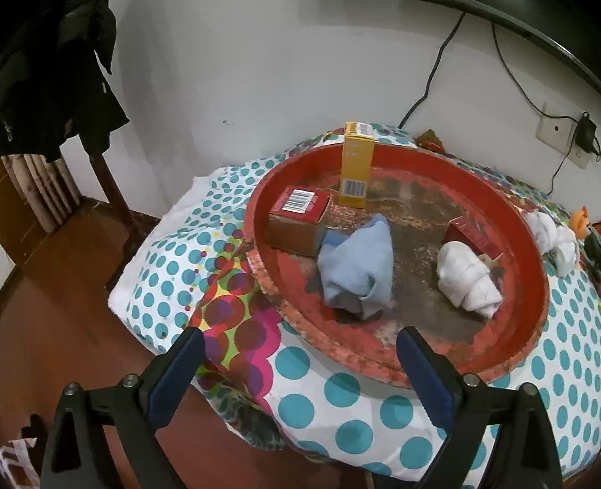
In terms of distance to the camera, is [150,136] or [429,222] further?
[150,136]

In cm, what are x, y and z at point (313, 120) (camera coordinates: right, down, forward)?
(2.9, -28.0, 49.9)

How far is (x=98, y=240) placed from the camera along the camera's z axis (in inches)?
48.13

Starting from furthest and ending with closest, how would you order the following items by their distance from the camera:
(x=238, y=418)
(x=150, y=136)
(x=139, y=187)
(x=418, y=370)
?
1. (x=139, y=187)
2. (x=150, y=136)
3. (x=238, y=418)
4. (x=418, y=370)

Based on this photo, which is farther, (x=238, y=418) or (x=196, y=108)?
(x=196, y=108)

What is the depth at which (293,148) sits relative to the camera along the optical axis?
1.805 feet

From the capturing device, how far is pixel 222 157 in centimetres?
67.8

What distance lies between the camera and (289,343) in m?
0.166

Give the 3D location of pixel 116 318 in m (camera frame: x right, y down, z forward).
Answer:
(-0.854, 0.324, 0.850)

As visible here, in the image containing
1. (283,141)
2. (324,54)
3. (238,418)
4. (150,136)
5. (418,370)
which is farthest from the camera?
(150,136)

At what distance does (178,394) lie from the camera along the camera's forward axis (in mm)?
72

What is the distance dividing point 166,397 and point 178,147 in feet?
2.785

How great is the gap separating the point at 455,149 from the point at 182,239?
0.561 meters

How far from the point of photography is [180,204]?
1.827 ft

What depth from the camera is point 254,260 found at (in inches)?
6.71

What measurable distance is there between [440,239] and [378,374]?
184 millimetres

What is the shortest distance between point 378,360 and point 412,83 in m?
0.468

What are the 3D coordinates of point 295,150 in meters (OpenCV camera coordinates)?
(-0.012, -0.218, 0.537)

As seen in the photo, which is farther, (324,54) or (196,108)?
(196,108)

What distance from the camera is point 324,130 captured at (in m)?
0.506

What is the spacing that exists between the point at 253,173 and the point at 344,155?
1.305ft

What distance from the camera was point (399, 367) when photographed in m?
0.146

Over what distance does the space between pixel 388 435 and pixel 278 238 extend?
0.182 meters
